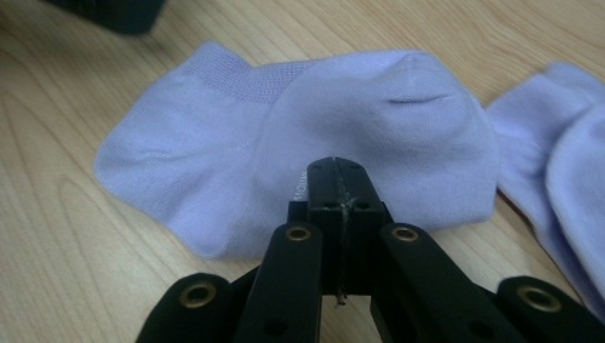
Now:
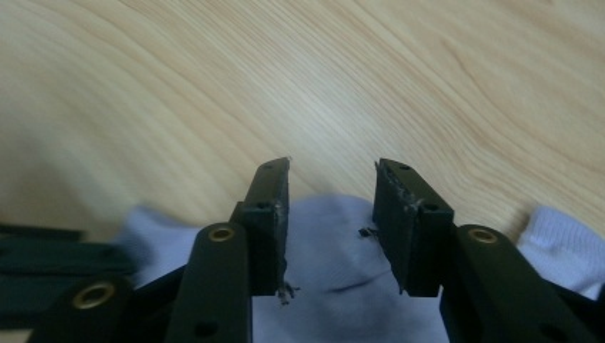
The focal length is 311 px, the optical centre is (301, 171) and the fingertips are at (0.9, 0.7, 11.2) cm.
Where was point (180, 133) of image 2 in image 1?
out of view
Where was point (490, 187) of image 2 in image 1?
[507, 54]
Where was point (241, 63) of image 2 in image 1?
out of view
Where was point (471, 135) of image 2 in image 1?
[491, 14]
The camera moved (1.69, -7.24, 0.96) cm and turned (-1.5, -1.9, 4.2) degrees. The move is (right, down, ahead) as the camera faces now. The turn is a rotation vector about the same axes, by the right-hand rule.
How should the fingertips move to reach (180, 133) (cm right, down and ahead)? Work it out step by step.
In image 1: out of view, so can't triangulate
Depth ≈ 14.3 cm
Right of the camera = (x − centre x) × depth ÷ focal length = (180 − 301) × 14.3 ÷ 311 = -5.6 cm
Down from the camera = (y − centre y) × depth ÷ focal length = (133 − 171) × 14.3 ÷ 311 = -1.7 cm
Offset = (right, down, depth) − fingertips = (-5.6, -1.7, 14.3) − (0.9, 0.7, 11.2) = (-6.5, -2.4, 3.1) cm
Between the fingers? no
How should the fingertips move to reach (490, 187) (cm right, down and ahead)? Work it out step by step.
In image 1: (507, 54)
Lens distortion: small
Corrected for the turn = (507, 54) rotated by (1.5, 1.9, -4.2) degrees = (515, 26)
Parallax in y = 26 − 187 = -161 px
Pixels from centre = 26 − 171 = -145 px
Depth = (focal length × move down − pixels from centre × move ahead) ÷ parallax = (311 × (-7.24) − (-145) × 0.96) ÷ (-161) = (-2251.64 − (-139.2)) ÷ (-161) = -2112.44 ÷ (-161) = 13.1 cm
Right of the camera = (x − centre x) × depth ÷ focal length = (490 − 301) × 13.1 ÷ 311 = 8.0 cm
Down from the camera = (y − centre y) × depth ÷ focal length = (187 − 171) × 13.1 ÷ 311 = 0.7 cm
Offset = (right, down, depth) − fingertips = (8.0, 0.7, 13.1) − (0.9, 0.7, 11.2) = (7.1, 0.0, 1.9) cm
Between the fingers? no
